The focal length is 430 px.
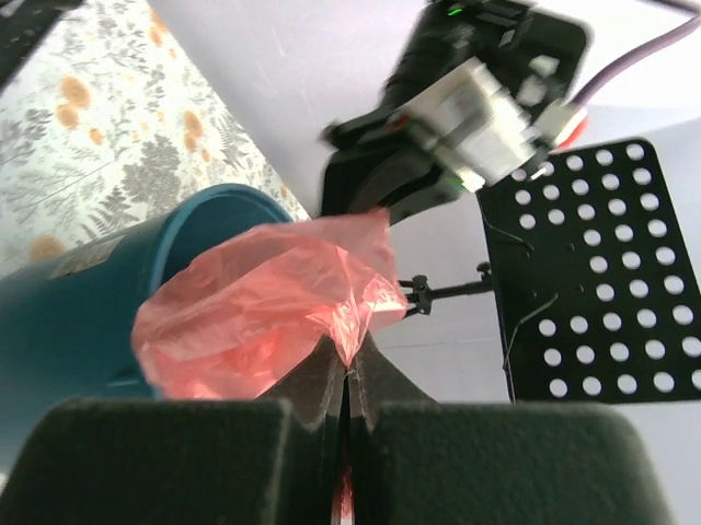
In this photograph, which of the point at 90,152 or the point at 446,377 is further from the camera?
the point at 446,377

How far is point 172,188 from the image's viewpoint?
0.661 meters

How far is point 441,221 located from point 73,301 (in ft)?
2.850

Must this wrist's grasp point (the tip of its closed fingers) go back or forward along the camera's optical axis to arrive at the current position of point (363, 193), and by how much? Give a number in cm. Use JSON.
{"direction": "forward", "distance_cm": 13.7}

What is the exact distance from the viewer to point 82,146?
0.525 meters

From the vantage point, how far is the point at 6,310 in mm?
318

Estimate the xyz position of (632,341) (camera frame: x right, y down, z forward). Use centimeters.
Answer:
(38.8, 10.3, 58.7)

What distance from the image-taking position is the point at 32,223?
1.483 feet

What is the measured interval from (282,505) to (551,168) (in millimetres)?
754

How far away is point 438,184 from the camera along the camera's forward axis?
10.50 inches

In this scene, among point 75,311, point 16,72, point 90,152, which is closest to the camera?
point 75,311

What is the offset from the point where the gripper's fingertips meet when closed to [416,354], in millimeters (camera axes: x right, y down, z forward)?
(138, 163, 744)

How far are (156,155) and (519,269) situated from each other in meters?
0.577

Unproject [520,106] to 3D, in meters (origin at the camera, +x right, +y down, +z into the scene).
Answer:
(0.114, -0.108, 0.288)

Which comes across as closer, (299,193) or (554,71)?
(554,71)

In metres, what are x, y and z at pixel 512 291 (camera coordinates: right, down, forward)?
(0.244, 0.037, 0.650)

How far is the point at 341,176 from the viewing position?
1.016 feet

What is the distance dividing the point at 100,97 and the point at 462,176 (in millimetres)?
531

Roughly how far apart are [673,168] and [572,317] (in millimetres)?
500

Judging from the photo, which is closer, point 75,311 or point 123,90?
point 75,311

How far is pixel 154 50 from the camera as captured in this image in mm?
680

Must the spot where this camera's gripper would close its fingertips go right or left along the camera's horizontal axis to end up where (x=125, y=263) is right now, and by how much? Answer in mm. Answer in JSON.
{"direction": "left", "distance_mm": 139}

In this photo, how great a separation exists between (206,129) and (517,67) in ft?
2.041

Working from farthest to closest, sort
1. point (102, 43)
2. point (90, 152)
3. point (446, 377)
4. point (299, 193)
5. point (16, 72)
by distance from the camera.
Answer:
point (299, 193) > point (446, 377) > point (102, 43) > point (90, 152) > point (16, 72)

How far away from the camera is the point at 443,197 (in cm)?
27.7

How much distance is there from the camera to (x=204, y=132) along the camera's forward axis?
0.761 meters

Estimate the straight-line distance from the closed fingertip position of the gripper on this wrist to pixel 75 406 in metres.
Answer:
0.117
